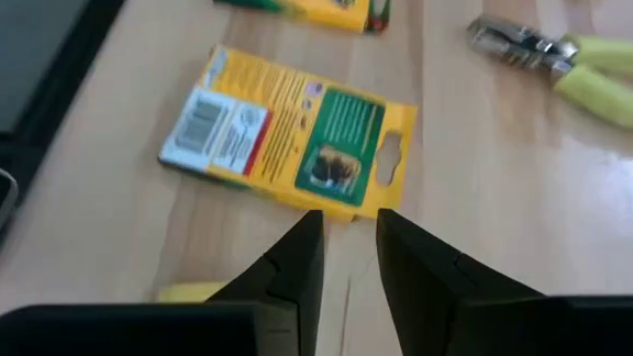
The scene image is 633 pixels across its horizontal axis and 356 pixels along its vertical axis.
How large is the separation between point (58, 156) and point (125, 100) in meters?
0.04

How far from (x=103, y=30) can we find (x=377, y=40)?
0.530ft

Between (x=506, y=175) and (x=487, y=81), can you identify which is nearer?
(x=506, y=175)

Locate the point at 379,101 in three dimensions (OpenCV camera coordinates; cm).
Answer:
(3.4, -4.2, 19.3)

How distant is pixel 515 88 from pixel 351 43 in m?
0.11

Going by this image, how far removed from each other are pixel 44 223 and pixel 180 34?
12.1 cm

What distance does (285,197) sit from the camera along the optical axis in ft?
0.55

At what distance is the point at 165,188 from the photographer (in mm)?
172

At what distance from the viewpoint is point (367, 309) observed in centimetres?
16.2

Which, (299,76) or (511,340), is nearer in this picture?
(511,340)

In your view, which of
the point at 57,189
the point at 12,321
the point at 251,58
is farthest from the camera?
the point at 251,58

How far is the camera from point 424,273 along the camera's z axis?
7.5 cm

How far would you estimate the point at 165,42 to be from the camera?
0.20 metres

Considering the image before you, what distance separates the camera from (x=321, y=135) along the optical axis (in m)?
0.18

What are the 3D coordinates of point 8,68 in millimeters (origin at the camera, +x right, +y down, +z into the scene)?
(-161, -57, 186)

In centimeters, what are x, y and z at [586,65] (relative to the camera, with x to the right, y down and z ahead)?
(17.3, -7.2, 22.3)

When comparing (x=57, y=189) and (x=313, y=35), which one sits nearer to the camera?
(x=57, y=189)

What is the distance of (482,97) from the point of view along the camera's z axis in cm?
21.6

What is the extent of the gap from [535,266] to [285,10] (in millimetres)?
201

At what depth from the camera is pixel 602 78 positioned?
21.0 centimetres

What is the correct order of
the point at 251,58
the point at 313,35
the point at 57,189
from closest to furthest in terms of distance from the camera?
the point at 57,189 → the point at 251,58 → the point at 313,35

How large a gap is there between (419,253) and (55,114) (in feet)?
0.62

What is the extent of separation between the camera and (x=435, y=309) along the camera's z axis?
0.07m
